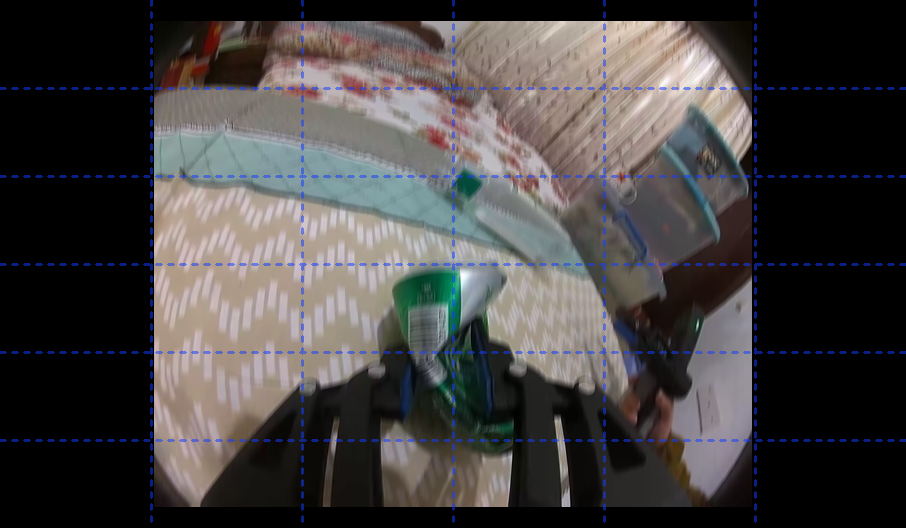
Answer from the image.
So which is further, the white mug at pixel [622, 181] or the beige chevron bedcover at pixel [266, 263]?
The white mug
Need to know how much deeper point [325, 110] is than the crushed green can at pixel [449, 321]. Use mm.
147 mm
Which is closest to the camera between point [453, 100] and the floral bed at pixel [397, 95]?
The floral bed at pixel [397, 95]
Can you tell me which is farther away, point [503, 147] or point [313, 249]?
Point [503, 147]
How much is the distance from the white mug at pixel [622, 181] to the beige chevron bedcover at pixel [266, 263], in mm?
816 mm
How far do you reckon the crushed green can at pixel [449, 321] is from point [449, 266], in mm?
22 mm
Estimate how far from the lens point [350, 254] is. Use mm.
142 mm
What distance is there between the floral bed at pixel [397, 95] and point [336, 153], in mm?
711 mm
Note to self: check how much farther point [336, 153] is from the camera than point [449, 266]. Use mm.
96 mm
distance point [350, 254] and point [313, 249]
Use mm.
25 mm
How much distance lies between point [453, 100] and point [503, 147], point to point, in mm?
481 mm
